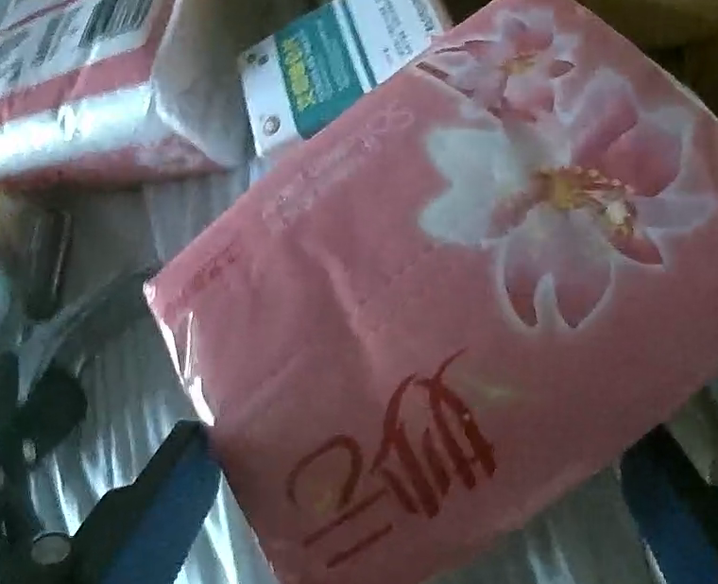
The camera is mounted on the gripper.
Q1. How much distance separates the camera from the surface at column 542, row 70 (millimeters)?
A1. Measured from the camera, the surface at column 542, row 70 is 103 millimetres away.

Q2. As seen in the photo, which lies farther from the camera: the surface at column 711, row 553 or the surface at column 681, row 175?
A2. Out of the surface at column 711, row 553 and the surface at column 681, row 175, the one further from the camera is the surface at column 681, row 175.

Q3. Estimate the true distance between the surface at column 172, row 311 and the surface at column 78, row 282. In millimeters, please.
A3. The direct distance between the surface at column 172, row 311 and the surface at column 78, row 282 works out to 115 millimetres.

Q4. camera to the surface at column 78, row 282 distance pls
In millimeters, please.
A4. In this image, the depth of the surface at column 78, row 282 is roughly 212 millimetres.

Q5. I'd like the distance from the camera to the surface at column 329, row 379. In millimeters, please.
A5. In this image, the depth of the surface at column 329, row 379 is roughly 105 millimetres.

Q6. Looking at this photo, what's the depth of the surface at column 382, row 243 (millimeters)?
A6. The camera is separated from the surface at column 382, row 243 by 107 millimetres.

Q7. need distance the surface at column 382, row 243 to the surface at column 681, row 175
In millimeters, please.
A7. A straight line from the surface at column 382, row 243 to the surface at column 681, row 175 would be 56 millimetres long.

